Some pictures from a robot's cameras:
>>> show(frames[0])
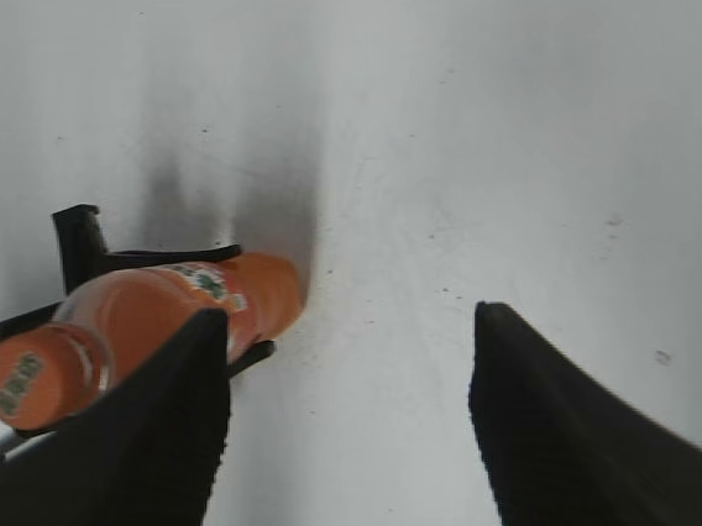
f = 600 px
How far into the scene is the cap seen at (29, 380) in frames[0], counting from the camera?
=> Around 19.2 cm.
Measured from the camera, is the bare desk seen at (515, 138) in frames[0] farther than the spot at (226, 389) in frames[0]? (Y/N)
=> Y.
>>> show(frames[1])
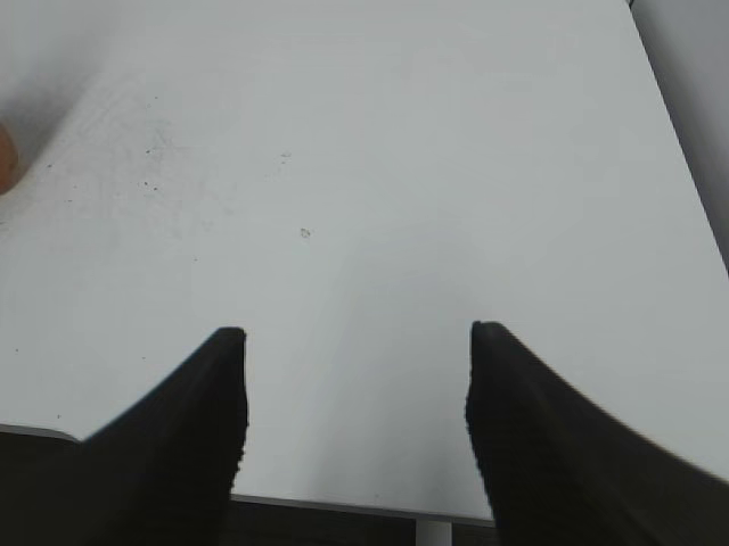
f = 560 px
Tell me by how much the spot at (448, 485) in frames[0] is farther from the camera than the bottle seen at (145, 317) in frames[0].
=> It's 17.1 cm farther away.
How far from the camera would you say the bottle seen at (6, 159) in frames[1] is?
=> That's 41.7 cm.
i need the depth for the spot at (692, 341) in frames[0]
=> 36.1 cm, roughly.
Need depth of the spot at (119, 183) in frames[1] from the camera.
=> The spot at (119, 183) in frames[1] sits about 43.0 cm away.
